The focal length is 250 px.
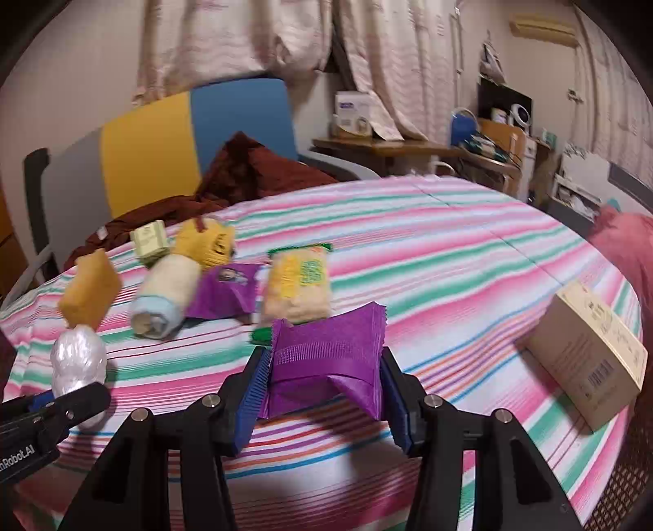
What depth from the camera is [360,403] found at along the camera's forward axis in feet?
0.284

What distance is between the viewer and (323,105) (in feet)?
3.426

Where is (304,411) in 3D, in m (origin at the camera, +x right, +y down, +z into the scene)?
(-0.008, 0.066, 0.120)

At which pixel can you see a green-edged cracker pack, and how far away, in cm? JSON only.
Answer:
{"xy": [300, 288], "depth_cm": 17.8}

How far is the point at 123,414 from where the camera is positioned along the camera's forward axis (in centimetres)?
10.9

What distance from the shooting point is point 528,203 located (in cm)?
152.5

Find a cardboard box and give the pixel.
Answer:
(588, 355)

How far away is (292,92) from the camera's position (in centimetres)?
95.0

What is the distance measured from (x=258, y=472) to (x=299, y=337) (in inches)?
2.80

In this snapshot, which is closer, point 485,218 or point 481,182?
point 485,218

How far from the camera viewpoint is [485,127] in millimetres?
1331

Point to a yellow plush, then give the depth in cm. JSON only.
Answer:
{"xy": [206, 243], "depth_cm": 21.1}

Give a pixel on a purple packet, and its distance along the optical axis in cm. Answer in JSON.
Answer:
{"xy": [327, 368], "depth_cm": 9.1}

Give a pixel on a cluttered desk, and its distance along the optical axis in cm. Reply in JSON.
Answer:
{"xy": [408, 145], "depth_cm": 84.4}

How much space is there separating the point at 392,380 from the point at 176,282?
0.530ft

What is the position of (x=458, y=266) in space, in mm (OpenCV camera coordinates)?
(134, -18, 217)

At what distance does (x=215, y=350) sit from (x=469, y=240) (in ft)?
0.941

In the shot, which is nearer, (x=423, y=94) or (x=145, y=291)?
(x=145, y=291)

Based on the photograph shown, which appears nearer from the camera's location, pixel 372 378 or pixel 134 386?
pixel 372 378

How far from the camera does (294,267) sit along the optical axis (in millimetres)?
201

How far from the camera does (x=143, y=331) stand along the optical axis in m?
0.163

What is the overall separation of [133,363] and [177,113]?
90.7cm
